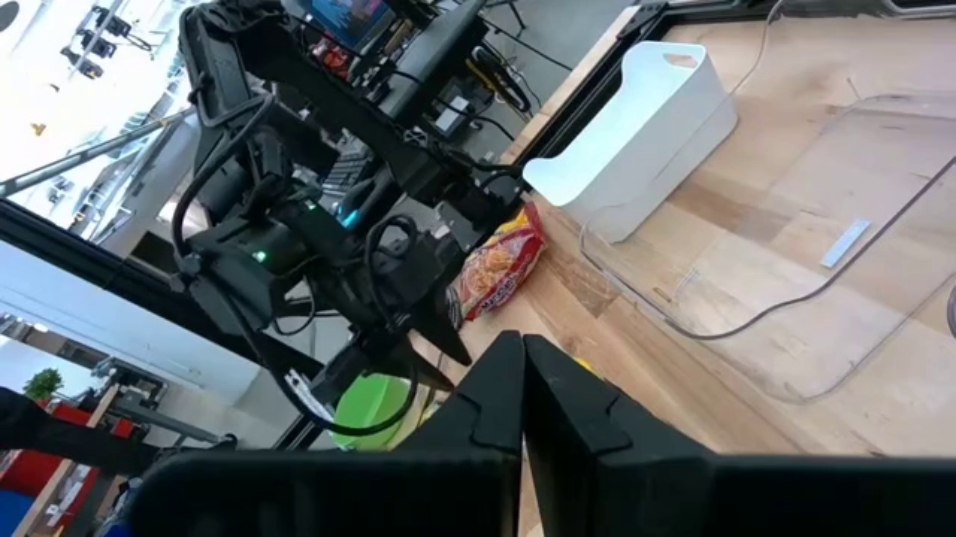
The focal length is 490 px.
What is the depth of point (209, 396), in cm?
417.8
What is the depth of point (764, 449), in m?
0.297
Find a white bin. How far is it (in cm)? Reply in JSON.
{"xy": [665, 120], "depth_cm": 43.7}
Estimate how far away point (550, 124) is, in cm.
75.2
